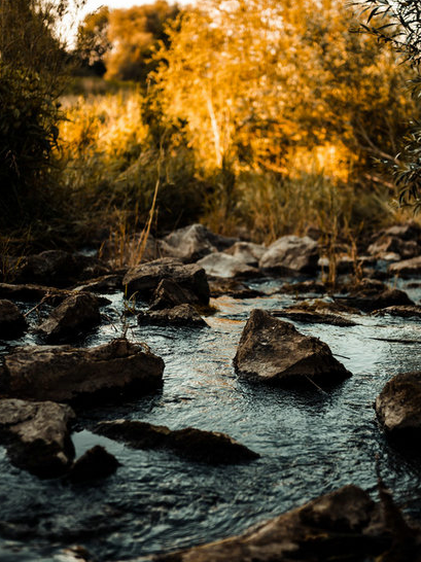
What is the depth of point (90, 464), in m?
2.941
